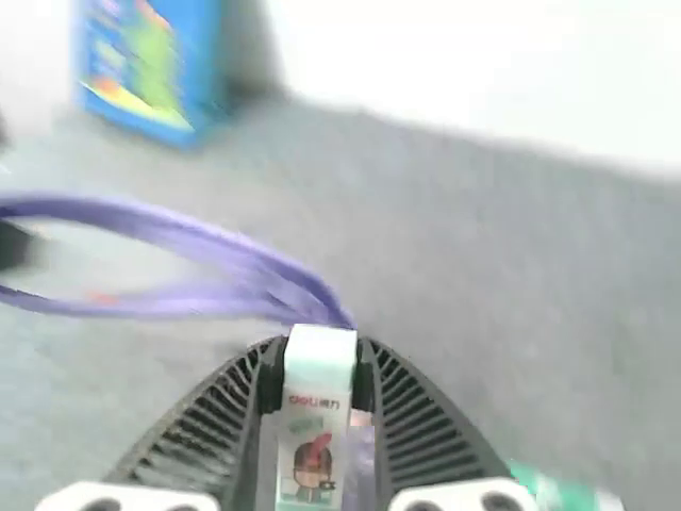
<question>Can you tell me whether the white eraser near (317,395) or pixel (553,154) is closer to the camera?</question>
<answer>The white eraser near (317,395).</answer>
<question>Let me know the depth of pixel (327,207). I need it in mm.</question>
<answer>446 mm.</answer>
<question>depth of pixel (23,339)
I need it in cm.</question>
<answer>39.2 cm.</answer>
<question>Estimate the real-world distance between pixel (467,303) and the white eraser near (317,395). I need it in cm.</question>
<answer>25.2 cm.</answer>
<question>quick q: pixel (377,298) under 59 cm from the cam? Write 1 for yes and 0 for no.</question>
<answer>1</answer>
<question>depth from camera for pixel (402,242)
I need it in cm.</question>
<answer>40.4 cm.</answer>
